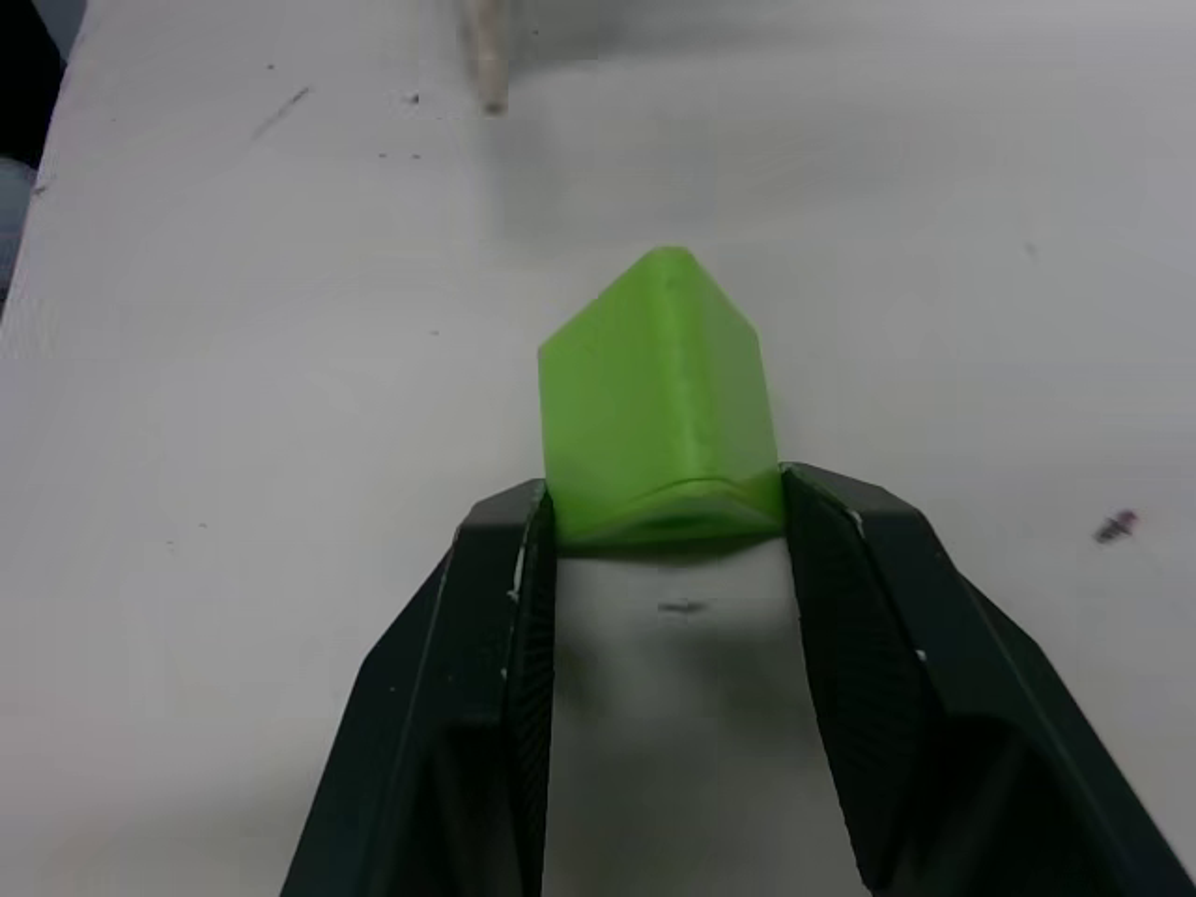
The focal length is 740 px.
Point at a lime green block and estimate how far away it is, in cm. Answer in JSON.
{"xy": [654, 393], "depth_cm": 8.4}
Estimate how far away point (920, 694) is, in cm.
6.0
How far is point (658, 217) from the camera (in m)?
0.119
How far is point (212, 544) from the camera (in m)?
0.098
